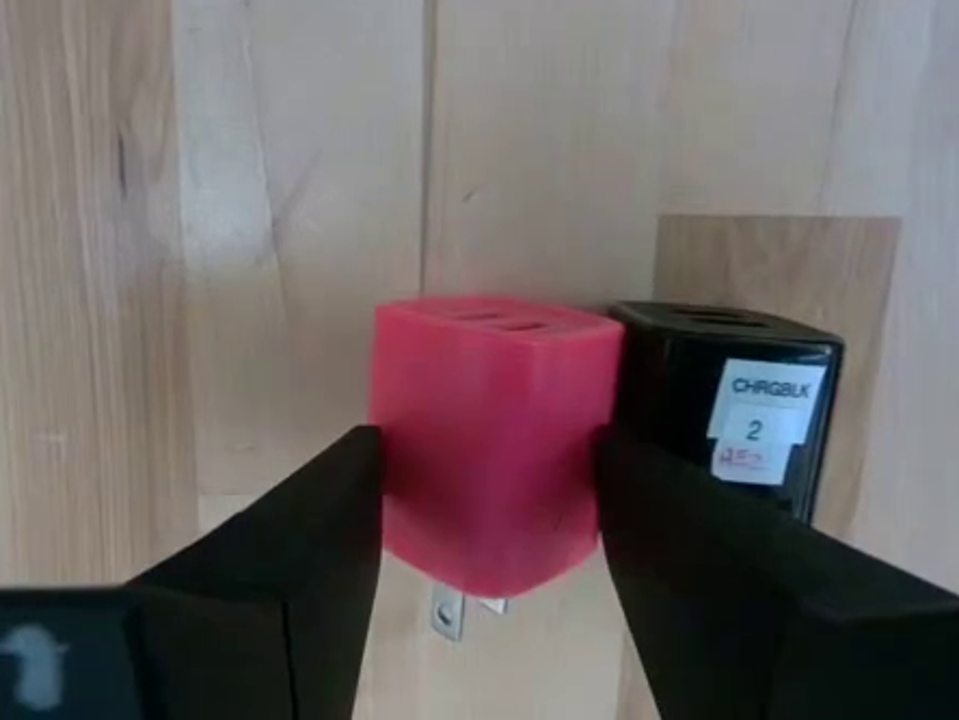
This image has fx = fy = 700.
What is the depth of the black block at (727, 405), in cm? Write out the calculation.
True size ≈ 2.8 cm
Endpoints: (620, 385), (828, 425)
Size in the image = √((828 - 620)² + (425 - 385)²) = 212 px
Distance = focal length · true size / size in the image = 700 · 2.8 / 212 = 9.2 cm
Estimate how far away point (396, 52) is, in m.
0.115
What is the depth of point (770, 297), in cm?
12.5
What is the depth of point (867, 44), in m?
0.116
